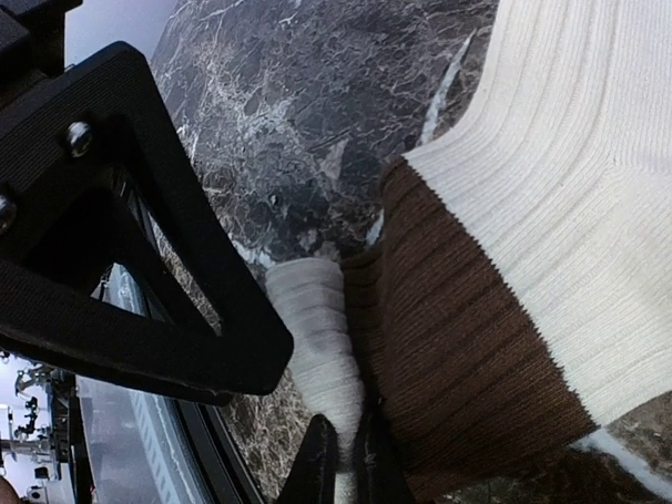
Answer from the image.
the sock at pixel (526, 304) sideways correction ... 3.7 centimeters to the right.
